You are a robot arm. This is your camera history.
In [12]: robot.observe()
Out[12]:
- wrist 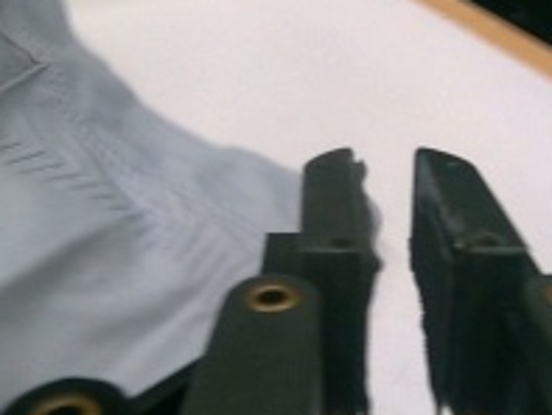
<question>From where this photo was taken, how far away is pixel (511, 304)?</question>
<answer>Close to 2.9 inches.</answer>
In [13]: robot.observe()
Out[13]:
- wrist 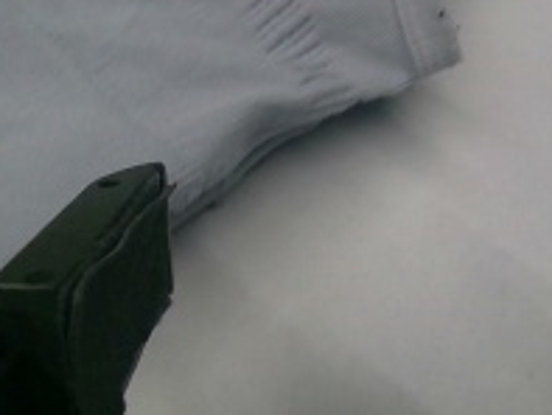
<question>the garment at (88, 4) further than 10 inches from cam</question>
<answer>nope</answer>
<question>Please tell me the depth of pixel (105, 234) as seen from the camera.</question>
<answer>Estimated at 3.0 inches.</answer>
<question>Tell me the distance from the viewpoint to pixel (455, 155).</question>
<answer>Roughly 6.8 inches.</answer>
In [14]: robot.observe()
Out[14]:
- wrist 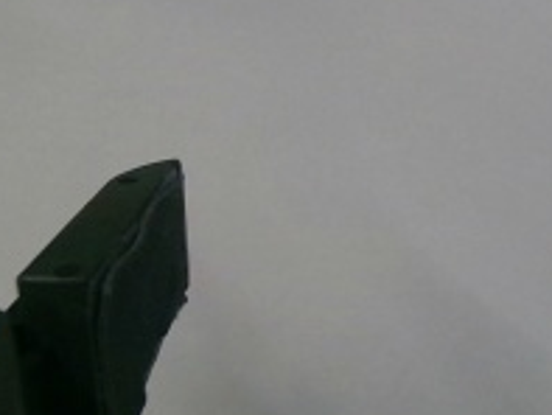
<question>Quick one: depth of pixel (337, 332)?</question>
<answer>Pixel (337, 332) sits about 6.5 inches away.</answer>
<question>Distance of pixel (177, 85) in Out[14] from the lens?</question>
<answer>Approximately 9.0 inches.</answer>
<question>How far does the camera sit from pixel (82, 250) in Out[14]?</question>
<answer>2.9 inches, roughly.</answer>
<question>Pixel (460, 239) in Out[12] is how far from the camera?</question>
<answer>That's 3.0 inches.</answer>
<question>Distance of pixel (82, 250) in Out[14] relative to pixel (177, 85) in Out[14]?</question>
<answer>Close to 6.4 inches.</answer>
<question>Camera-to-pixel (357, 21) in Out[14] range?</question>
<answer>Somewhere near 10.7 inches.</answer>
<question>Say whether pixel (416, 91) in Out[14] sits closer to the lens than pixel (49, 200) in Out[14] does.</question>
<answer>nope</answer>
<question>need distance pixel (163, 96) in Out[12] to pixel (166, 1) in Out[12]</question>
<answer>Roughly 4.3 inches.</answer>
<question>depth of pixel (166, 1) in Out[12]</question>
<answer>Around 15.9 inches.</answer>
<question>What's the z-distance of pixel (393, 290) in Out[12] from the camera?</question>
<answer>Roughly 10.3 inches from the viewpoint.</answer>
